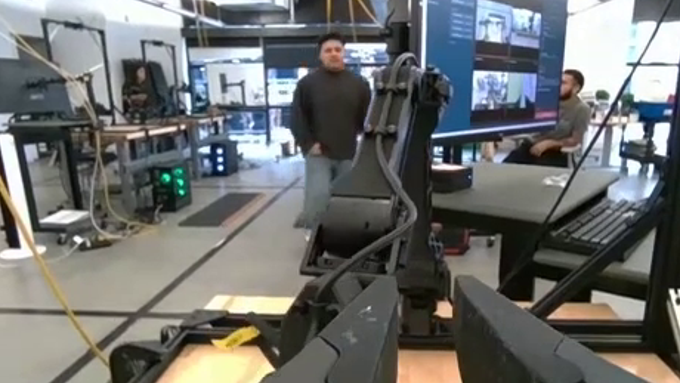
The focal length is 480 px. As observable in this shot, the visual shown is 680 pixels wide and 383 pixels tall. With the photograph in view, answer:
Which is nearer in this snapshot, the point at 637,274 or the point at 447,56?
the point at 637,274

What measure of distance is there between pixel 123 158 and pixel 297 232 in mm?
1833

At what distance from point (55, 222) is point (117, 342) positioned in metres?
2.058

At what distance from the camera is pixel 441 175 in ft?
3.798

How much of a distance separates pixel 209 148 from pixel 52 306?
349.9cm

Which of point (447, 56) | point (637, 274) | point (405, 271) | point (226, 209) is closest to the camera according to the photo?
point (405, 271)

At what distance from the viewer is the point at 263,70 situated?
6.199 meters

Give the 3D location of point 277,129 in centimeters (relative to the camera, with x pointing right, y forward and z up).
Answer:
(-79.9, 635.0, 79.4)

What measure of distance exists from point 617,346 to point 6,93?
172.70 inches

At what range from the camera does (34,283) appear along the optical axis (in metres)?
3.330

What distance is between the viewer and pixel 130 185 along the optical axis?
473.4 centimetres

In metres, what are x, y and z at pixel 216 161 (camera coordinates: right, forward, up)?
(-1.557, 6.274, 0.366)

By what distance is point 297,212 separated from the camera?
16.264 feet

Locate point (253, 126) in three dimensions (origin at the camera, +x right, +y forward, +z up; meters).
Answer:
(-1.093, 6.304, 0.822)

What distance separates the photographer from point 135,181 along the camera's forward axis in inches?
193.94

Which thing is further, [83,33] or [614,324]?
[83,33]

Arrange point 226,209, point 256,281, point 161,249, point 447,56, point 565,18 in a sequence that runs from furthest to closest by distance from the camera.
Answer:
point 226,209
point 161,249
point 256,281
point 565,18
point 447,56

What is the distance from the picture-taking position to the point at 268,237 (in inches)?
165.51

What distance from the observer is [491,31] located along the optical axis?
1.171 metres

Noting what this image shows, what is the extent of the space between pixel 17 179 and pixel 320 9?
12.850 ft

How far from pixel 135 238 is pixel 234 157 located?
7.463 ft

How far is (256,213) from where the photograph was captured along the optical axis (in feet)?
16.171

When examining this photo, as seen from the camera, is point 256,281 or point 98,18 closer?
point 256,281
